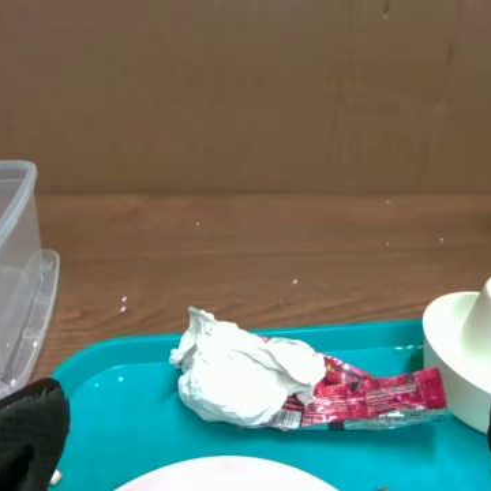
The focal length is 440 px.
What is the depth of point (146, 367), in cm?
32.3
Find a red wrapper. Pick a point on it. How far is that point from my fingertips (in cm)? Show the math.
Where the fingertips would meet: at (276, 404), depth ≈ 9.5 cm
Red wrapper: at (363, 401), depth ≈ 28.1 cm
Forward = object depth − fingertip depth = 28.1 − 9.5 = 18.6 cm
Right of the fingertips ≈ 5.3 cm
Down from the fingertips ≈ 6.4 cm
Total distance = √(forward² + right² + down²) = √(18.6² + 5.3² + 6.4²) = 20.4 cm
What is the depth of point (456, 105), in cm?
60.8
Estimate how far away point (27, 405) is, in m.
0.081
